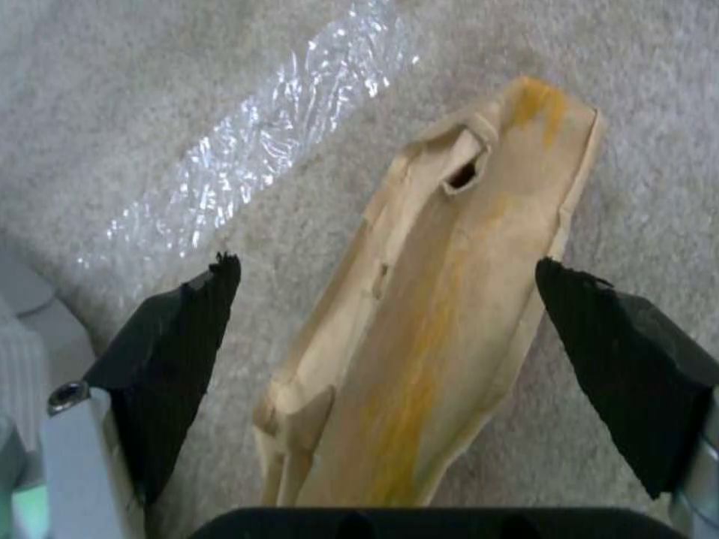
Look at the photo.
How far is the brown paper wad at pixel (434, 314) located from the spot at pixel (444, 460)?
approximately 4.2 cm
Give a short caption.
Gripper above a crumpled, yellow-stained brown paper item
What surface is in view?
Light beige-grey carpet
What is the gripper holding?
The gripper is open and doesn't appear to be holding anything.
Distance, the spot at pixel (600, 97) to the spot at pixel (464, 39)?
approximately 6.9 cm
